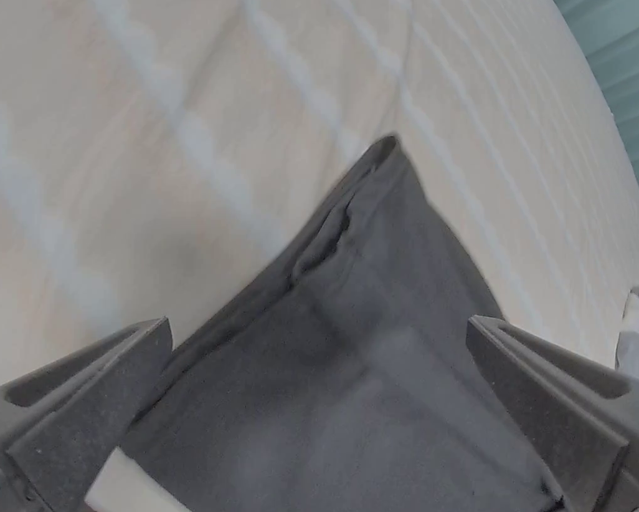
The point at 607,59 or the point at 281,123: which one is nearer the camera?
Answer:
point at 281,123
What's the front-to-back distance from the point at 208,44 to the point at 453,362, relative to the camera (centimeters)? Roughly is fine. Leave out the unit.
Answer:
8
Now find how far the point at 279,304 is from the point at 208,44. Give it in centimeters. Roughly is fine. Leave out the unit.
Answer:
14
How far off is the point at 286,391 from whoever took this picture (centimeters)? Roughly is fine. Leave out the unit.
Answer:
15
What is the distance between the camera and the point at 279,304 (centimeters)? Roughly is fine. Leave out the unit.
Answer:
15
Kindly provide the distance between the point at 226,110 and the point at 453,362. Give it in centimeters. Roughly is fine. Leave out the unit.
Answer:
21
